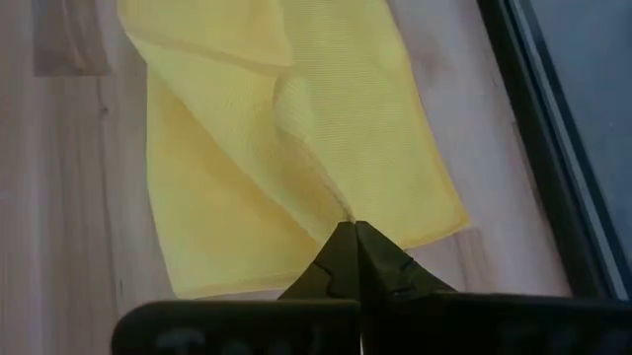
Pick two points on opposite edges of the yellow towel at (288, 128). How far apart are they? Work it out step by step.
Actual size ≈ 20.0 cm
Endpoints: (148, 152), (419, 107)
Size in pixels = √((419 - 148)² + (152 - 107)²) = 275 px
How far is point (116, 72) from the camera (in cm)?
20.2
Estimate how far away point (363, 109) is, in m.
0.243
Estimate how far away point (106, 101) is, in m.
0.196
